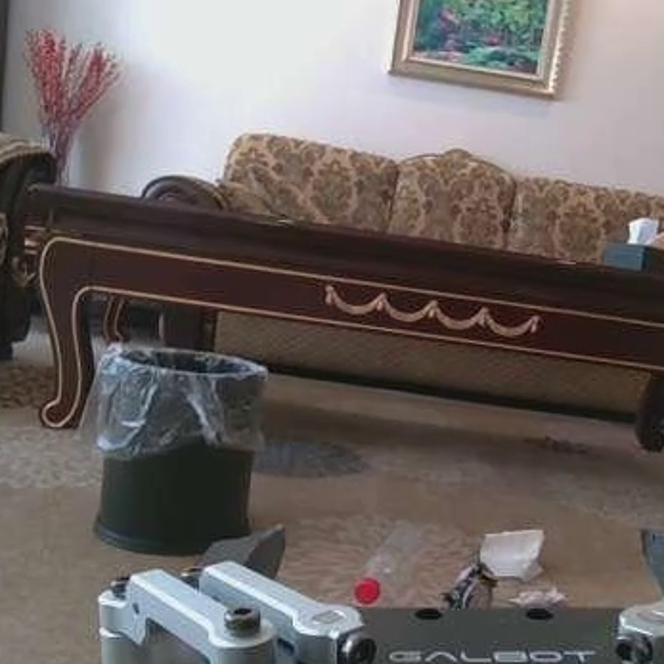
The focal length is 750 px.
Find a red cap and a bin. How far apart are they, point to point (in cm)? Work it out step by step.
Red cap: at (368, 590), depth ≈ 94.4 cm
Bin: at (177, 412), depth ≈ 101.1 cm
Gap across the image ≈ 34.4 cm
Depth gap = 101.1 − 94.4 = 6.7 cm
Total distance = √(gap across the image² + depth gap²) = √(34.4² + 6.7²) = 35.0 cm
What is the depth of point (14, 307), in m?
2.236
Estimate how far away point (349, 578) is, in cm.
105.3
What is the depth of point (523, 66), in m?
3.522
